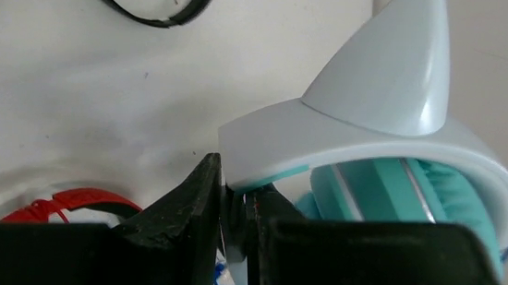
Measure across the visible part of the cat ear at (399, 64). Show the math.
True size ≈ 3.5 cm
Edge pixels: (359, 28), (447, 107)
Apparent size = √((447 − 359)² + (107 − 28)²) = 118 px
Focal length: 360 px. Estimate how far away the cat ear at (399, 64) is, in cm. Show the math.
Depth = focal length × true size / apparent size = 360 × 3.5 / 118 = 10.7 cm
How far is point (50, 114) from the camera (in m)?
0.313
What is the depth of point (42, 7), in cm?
29.4
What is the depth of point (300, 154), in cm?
10.6
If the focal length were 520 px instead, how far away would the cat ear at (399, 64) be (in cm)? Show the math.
Depth = focal length × true size / apparent size = 520 × 3.5 / 118 = 15.4 cm
